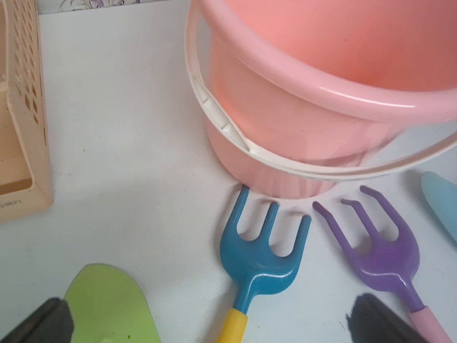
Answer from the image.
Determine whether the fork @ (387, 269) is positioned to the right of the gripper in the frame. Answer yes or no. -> Yes.
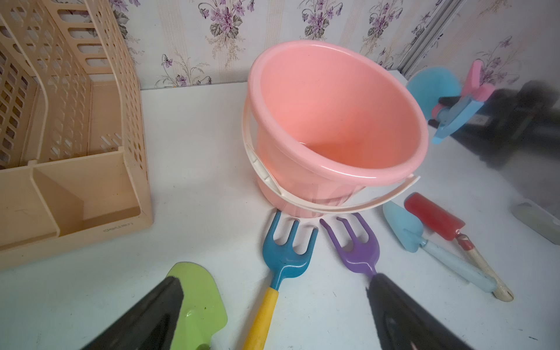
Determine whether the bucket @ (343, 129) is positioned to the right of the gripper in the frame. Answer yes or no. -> Yes.
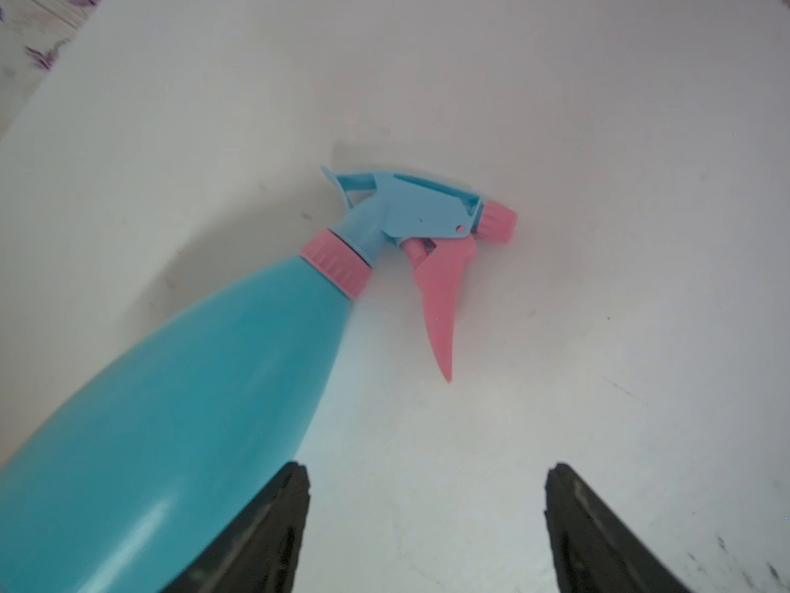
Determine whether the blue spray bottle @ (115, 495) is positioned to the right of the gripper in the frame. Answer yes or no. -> No.
